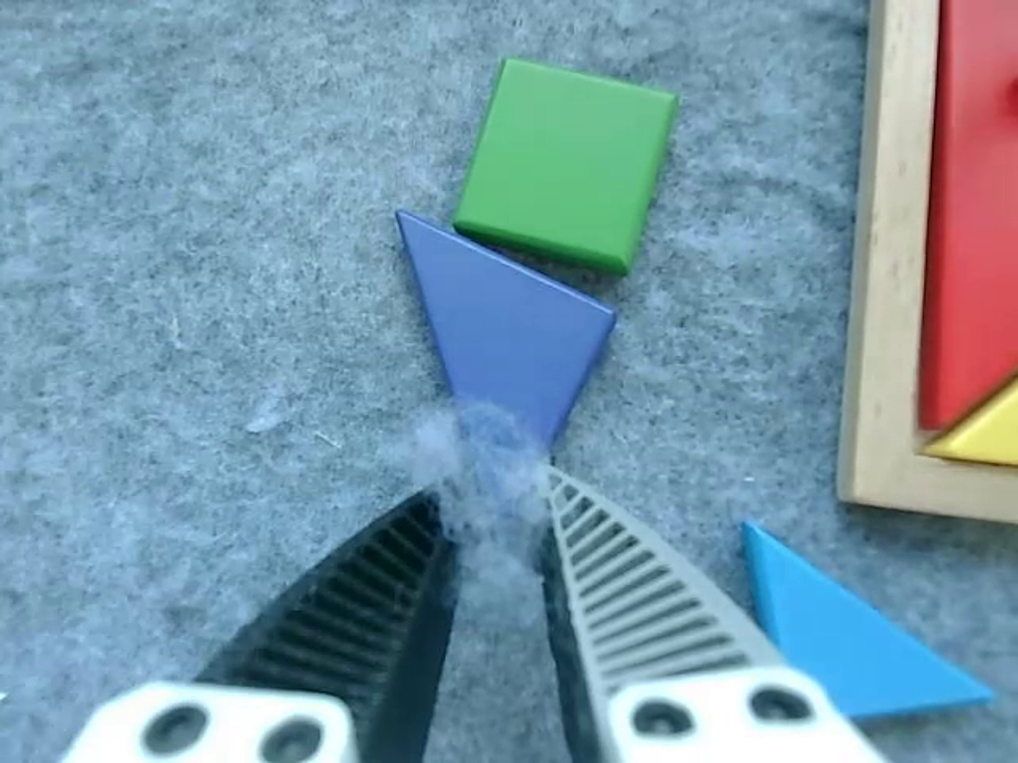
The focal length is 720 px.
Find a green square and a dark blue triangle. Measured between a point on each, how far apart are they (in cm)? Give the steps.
Green square: pixel (563, 161), depth ≈ 13.3 cm
Dark blue triangle: pixel (509, 326), depth ≈ 13.1 cm
Difference in the image plane ≈ 3.2 cm
Depth difference = 13.3 − 13.1 = 0.2 cm
Distance = √(difference in the image plane² + depth difference²) = √(3.2² + 0.2²) = 3.2 cm
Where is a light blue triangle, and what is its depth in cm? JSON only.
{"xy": [843, 628], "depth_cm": 11.7}
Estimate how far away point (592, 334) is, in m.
0.129
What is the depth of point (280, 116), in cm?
15.0
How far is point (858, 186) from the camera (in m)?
0.137
